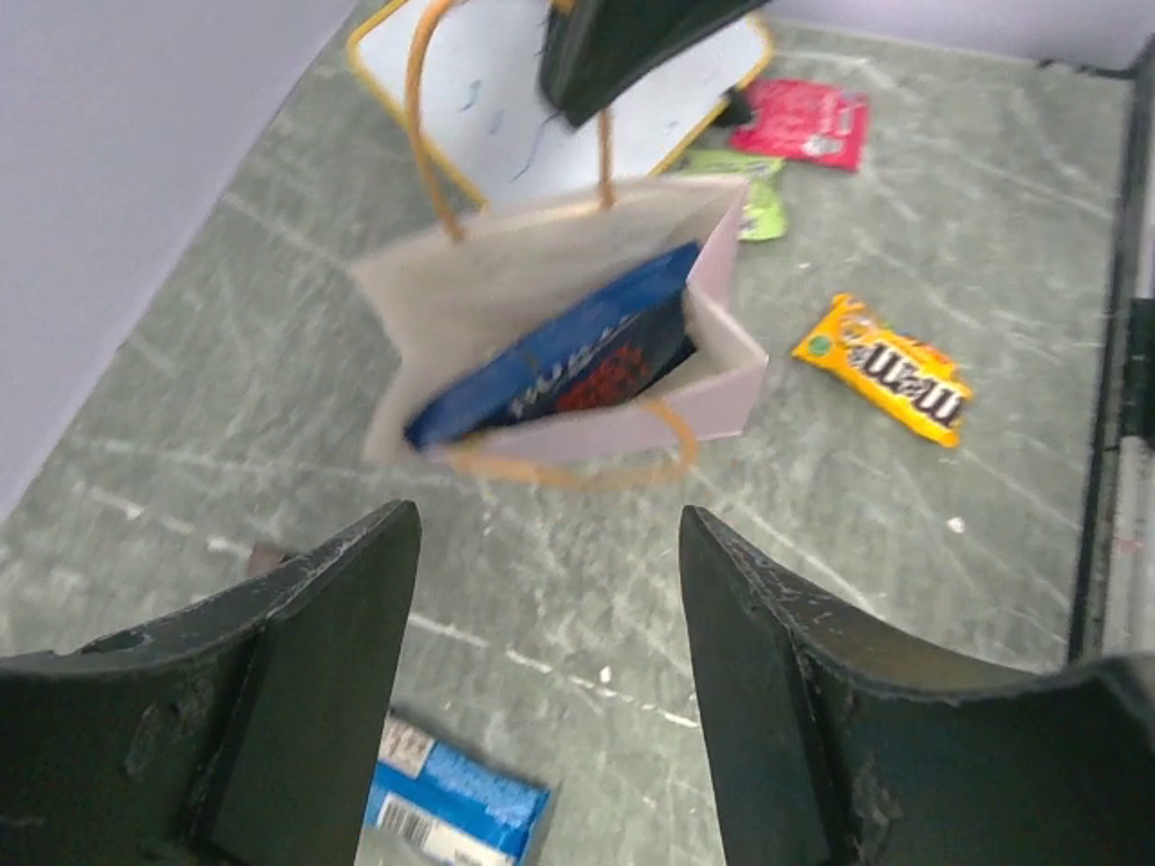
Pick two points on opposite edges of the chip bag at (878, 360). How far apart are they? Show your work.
Real span ≈ 11.0 cm
Endpoints: (818, 323), (961, 412)
Span in the image = √((961 - 818)² + (412 - 323)²) = 168 px
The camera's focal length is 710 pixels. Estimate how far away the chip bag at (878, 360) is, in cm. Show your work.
Depth = focal length × real span / span in the image = 710 × 11.0 / 168 = 46.5 cm
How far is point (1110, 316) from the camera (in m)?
0.500
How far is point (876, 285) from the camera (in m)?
0.524
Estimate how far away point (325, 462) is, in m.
0.507
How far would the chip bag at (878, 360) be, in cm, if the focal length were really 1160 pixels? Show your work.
Depth = focal length × real span / span in the image = 1160 × 11.0 / 168 = 76.0 cm
